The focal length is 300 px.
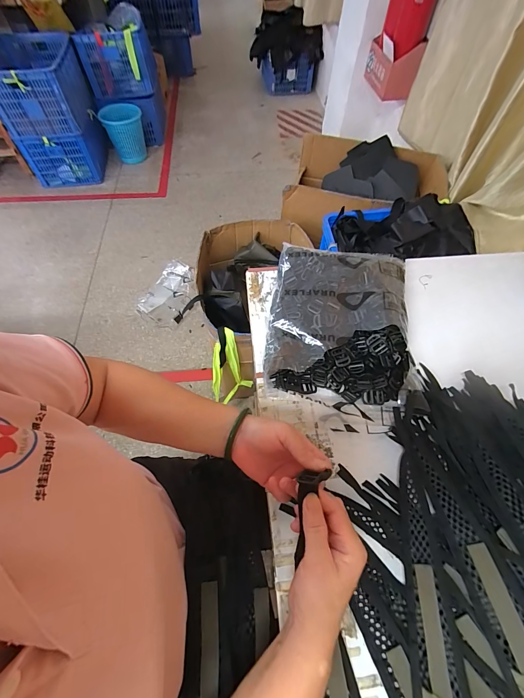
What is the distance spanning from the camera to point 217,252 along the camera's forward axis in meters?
1.216

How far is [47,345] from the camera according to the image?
31.2 centimetres

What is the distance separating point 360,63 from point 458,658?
213.6cm

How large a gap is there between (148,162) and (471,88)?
1896 millimetres

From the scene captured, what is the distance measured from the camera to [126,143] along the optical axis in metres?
2.050

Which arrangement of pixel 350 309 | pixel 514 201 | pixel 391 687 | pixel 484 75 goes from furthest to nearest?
pixel 484 75 > pixel 514 201 > pixel 350 309 > pixel 391 687

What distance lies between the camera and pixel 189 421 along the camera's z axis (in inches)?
14.40

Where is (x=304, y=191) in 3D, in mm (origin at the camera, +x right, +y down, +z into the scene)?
(156, -583, 1114)

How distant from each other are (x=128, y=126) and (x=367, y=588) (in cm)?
254.4

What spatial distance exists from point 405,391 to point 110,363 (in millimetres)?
443

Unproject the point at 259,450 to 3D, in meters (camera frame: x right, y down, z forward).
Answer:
(-0.003, 0.121, 0.358)

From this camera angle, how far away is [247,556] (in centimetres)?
42.6

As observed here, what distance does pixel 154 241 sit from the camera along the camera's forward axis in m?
1.743

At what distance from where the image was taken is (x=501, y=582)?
14.06 inches

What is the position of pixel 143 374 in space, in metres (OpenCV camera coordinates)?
(-0.155, 0.033, 0.393)

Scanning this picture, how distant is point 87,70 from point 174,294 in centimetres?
142.9

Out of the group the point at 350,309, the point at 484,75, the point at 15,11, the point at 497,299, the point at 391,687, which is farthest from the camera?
the point at 15,11

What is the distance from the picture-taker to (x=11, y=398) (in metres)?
0.219

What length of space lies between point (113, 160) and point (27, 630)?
259.0cm

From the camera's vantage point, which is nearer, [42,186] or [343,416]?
[343,416]

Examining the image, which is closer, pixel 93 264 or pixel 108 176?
pixel 93 264

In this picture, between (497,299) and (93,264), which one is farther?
(93,264)

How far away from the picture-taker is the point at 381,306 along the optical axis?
55.4 cm
